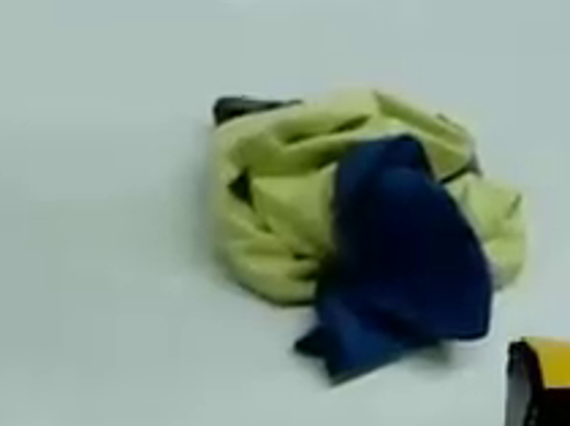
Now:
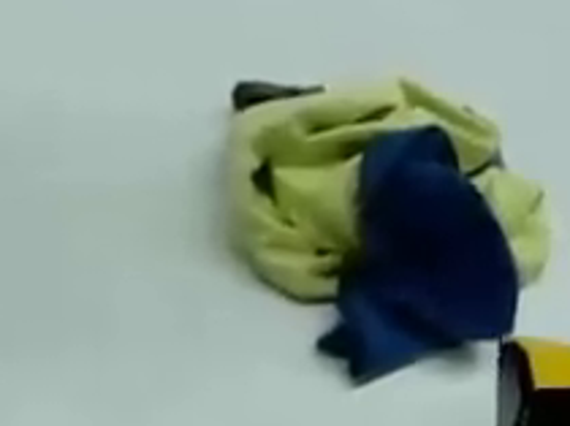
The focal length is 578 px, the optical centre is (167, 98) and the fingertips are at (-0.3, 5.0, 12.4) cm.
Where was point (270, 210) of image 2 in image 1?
[249, 217]
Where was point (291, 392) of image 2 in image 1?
[271, 394]
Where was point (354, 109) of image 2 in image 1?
[330, 120]
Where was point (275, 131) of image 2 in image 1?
[252, 142]
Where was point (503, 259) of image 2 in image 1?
[477, 262]
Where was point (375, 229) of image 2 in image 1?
[352, 234]
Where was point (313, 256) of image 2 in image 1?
[291, 261]
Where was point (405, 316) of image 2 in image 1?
[382, 317]
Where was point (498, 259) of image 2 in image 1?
[471, 262]
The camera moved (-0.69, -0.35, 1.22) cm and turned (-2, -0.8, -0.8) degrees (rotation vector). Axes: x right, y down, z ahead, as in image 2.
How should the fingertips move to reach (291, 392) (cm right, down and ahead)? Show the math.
Same point in image 1: (271, 394)
Lens distortion: significant, but it mostly cancels in the depth
Corrected for the turn = (271, 394) rotated by (2, 0.8, 0.8) degrees = (274, 371)
Parallax in y = 371 - 392 = -21 px
Pixels from centre = 371 - 98 = 273 px
Depth = (focal length · move down - pixels from centre · move ahead) / parallax = (578 · (-0.35) - 273 · 1.22) / (-21) = (-202.3 - 333.06) / (-21) = -535.36 / (-21) = 25.5 cm
Right of the camera ≈ 6.2 cm
Down from the camera ≈ 14.6 cm
From the fingertips = (right, down, depth) - fingertips = (6.2, 14.6, 25.5) - (-0.3, 5.0, 12.4) = (6.5, 9.6, 13.1) cm
Between the fingers? no
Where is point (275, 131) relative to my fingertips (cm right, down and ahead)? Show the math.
Same point in image 1: (252, 142)
Lens distortion: too large to triangulate
Depth ≈ 31.4 cm
Right of the camera = (x - centre x) · depth / focal length = (275 - 167) · 31.4 / 578 = 5.9 cm
Down from the camera = (y - centre y) · depth / focal length = (131 - 98) · 31.4 / 578 = 1.8 cm
From the fingertips = (right, down, depth) - fingertips = (5.9, 1.8, 31.4) - (-0.3, 5.0, 12.4) = (6.2, -3.2, 19.0) cm
Between the fingers? no
